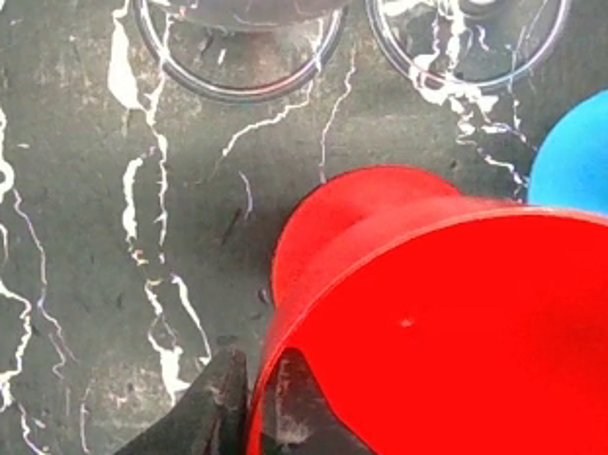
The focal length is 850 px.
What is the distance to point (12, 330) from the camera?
282mm

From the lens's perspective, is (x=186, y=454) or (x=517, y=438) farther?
(x=517, y=438)

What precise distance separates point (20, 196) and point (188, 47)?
0.240ft

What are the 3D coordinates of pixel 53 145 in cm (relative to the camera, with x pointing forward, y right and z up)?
(27.6, -8.1, 2.6)

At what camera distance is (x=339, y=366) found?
197 millimetres

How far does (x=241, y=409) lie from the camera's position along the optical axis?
12.5cm

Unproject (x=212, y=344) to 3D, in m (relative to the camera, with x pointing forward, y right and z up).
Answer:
(0.288, -0.031, -0.040)

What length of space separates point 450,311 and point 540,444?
0.036 metres

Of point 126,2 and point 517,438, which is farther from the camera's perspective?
point 126,2

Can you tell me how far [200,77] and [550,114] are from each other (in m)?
0.118

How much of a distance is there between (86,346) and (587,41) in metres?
0.197

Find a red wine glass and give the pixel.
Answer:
[524, 356]

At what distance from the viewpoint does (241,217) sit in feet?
0.932

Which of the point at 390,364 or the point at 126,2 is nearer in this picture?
the point at 390,364

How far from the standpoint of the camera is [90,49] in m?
0.274

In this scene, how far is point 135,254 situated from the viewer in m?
0.283

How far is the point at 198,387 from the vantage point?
12.2 centimetres

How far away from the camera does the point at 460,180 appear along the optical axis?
290 mm
